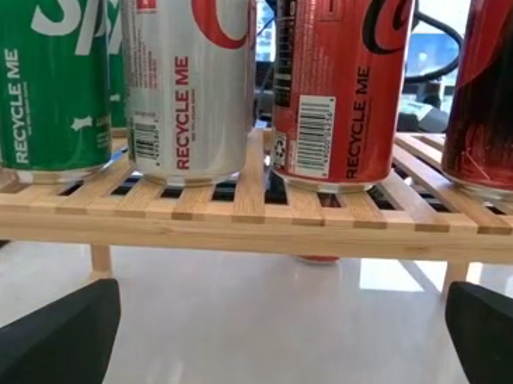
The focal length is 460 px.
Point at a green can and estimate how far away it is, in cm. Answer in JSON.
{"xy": [37, 3], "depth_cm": 20.5}
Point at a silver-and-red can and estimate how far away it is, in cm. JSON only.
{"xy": [189, 7], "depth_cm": 20.4}
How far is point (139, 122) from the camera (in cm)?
23.0
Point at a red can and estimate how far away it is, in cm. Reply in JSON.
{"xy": [345, 3], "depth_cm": 20.0}
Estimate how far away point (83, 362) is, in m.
0.09
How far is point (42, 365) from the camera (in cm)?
7.3
